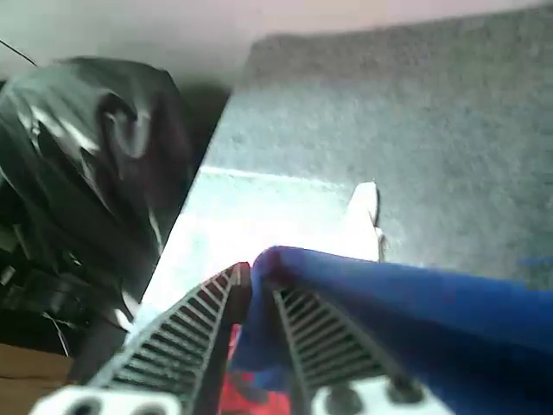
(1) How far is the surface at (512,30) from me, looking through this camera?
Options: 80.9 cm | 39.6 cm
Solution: 39.6 cm
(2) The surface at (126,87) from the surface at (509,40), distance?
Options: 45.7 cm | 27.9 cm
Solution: 45.7 cm
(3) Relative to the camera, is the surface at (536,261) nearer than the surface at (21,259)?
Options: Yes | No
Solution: Yes
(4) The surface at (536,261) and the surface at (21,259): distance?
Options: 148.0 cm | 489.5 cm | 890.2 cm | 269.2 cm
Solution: 148.0 cm
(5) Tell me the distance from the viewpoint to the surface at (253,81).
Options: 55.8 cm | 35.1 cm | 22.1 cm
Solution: 55.8 cm
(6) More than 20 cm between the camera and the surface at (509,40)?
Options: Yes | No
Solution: Yes
